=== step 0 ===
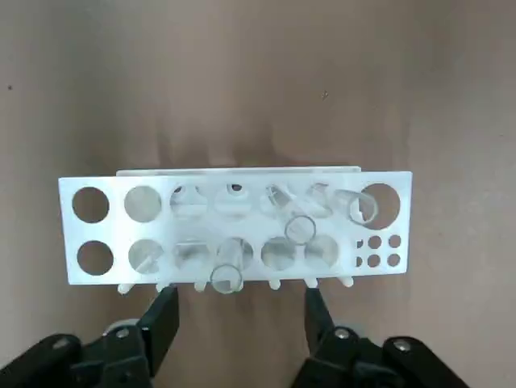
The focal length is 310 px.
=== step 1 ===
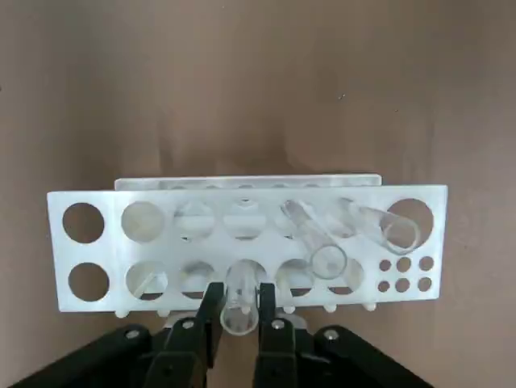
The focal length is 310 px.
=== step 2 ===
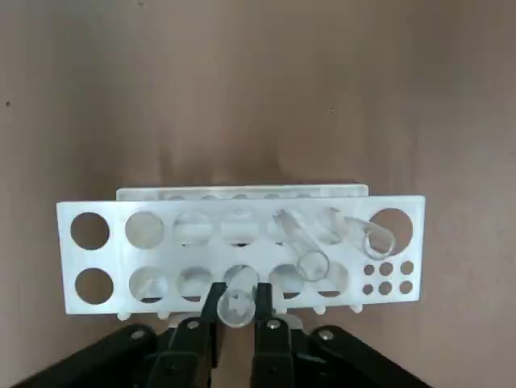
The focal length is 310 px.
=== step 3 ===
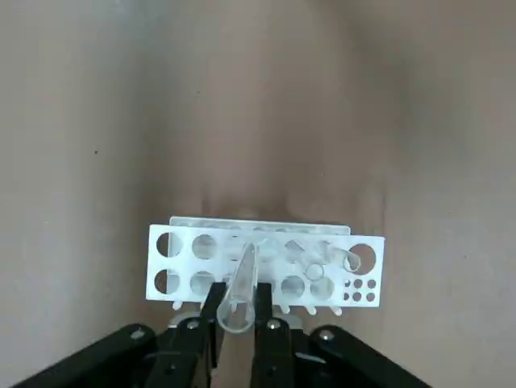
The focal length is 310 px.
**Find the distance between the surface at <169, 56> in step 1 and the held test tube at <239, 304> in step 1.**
I'd say 20.2cm.

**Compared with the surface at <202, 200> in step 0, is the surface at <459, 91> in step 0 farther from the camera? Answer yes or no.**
Yes

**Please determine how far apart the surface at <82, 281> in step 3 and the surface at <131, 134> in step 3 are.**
roughly 18.3cm

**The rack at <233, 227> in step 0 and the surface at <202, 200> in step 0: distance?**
Around 2.6cm, point to point.

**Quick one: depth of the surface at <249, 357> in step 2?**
Estimated at 29.9cm.

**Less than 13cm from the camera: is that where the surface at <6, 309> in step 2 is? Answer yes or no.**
No

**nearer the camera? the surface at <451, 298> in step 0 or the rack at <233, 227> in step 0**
The rack at <233, 227> in step 0 is closer.

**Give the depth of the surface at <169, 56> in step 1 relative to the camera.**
Around 24.6cm.

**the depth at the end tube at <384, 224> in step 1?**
About 16.4cm from the camera.

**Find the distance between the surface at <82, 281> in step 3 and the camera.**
About 36.8cm from the camera.

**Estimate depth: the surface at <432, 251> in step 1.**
Estimated at 18.0cm.

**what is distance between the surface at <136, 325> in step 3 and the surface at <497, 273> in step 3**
Estimated: 46.8cm.

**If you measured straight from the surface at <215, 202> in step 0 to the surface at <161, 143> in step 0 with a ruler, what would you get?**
About 11.7cm, straight-line.

